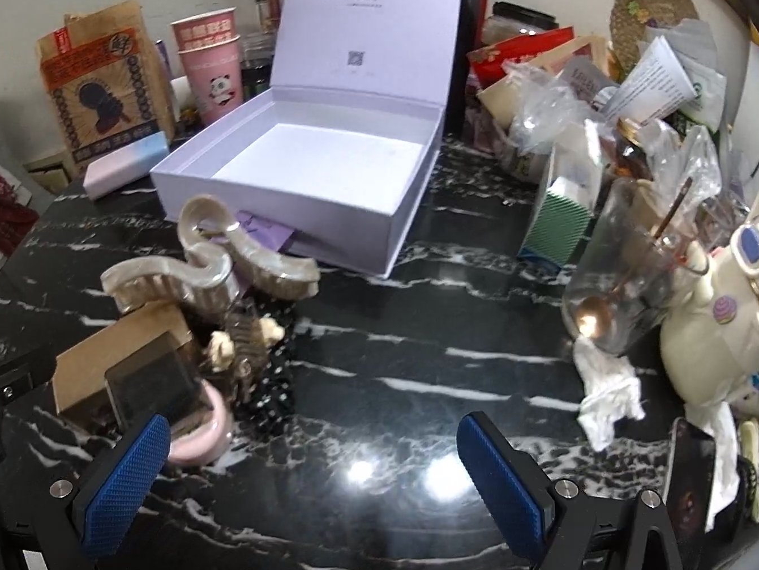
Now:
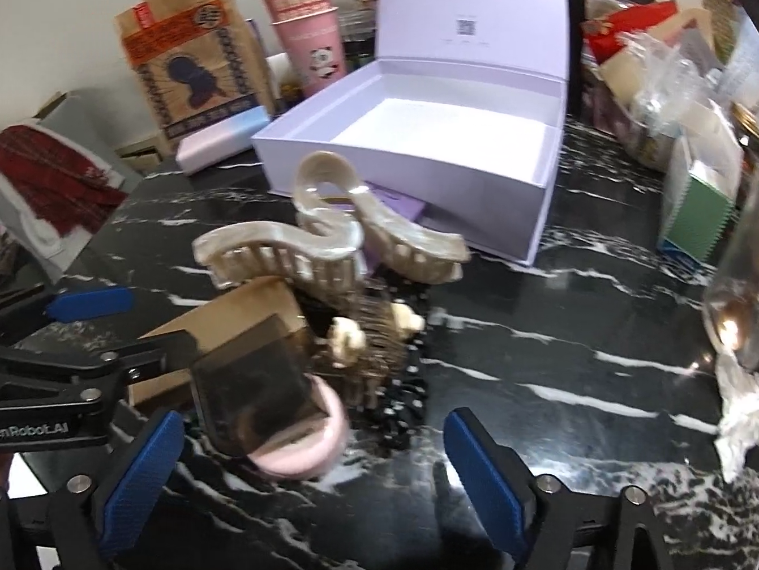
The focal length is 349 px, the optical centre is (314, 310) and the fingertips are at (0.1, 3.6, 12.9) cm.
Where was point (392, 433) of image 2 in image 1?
[264, 421]
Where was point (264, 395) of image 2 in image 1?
[163, 397]
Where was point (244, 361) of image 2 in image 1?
[145, 370]
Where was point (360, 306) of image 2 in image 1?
[234, 322]
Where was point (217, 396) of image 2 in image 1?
[126, 399]
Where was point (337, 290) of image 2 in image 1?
[216, 309]
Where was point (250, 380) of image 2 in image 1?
[151, 385]
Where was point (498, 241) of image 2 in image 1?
[358, 259]
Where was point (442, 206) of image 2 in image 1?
[308, 232]
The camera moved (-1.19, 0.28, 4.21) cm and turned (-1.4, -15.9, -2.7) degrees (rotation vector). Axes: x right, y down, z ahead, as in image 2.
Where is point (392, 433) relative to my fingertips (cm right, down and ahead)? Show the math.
Match in image 1: (264, 421)
Lens distortion: too large to triangulate
Estimated depth ≈ 13.7 cm
Right of the camera ≈ 3.3 cm
Down from the camera ≈ 5.1 cm
From the fingertips = (right, down, depth) - fingertips = (3.3, 5.1, 13.7) - (0.1, 3.6, 12.9) = (3.2, 1.5, 0.8) cm
Between the fingers? maybe
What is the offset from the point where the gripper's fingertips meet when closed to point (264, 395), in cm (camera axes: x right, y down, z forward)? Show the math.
Match in image 1: (163, 397)
Lens distortion: too large to triangulate
Estimated depth ≈ 13.3 cm
Right of the camera = (x - centre x) · depth / focal length = (264 - 314) · 13.3 / 349 = -1.9 cm
Down from the camera = (y - centre y) · depth / focal length = (395 - 310) · 13.3 / 349 = 3.2 cm
From the fingertips = (right, down, depth) - fingertips = (-1.9, 3.2, 13.3) - (0.1, 3.6, 12.9) = (-2.0, -0.4, 0.4) cm
Between the fingers? maybe
